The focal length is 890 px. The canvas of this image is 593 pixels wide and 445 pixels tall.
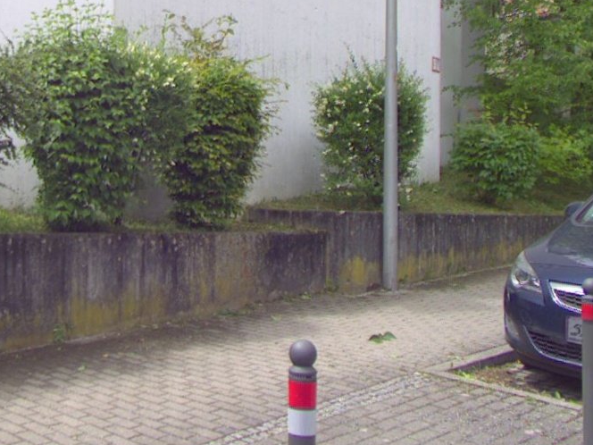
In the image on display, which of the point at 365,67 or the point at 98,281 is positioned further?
the point at 365,67

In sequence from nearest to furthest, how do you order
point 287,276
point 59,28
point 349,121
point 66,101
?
point 66,101, point 59,28, point 287,276, point 349,121

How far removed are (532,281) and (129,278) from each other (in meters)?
2.89

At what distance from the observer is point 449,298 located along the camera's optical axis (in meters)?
8.89

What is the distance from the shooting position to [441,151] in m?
17.0

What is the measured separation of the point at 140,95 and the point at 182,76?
0.44 meters

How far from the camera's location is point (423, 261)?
1023 centimetres

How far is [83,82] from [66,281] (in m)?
1.42

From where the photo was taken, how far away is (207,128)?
781cm

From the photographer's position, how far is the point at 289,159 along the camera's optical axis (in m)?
10.6

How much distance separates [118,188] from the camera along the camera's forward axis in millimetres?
6711

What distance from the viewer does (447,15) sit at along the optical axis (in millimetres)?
17141

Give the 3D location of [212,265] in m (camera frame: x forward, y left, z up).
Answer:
(7.79, 0.74, -0.36)

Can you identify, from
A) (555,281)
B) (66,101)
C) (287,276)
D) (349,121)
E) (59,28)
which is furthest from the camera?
(349,121)

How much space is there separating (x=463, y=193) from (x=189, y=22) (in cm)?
553

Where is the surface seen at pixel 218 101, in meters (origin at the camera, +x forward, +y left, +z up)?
(7.75, 0.68, 1.01)

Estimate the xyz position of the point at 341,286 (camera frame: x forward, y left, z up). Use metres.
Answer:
(9.23, -0.41, -0.61)

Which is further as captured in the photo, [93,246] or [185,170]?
[185,170]

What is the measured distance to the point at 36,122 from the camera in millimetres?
5984

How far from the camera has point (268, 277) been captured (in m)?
8.45

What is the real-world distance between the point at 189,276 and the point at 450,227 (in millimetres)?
4111

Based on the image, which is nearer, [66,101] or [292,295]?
[66,101]

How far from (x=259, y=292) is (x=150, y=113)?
89.4 inches
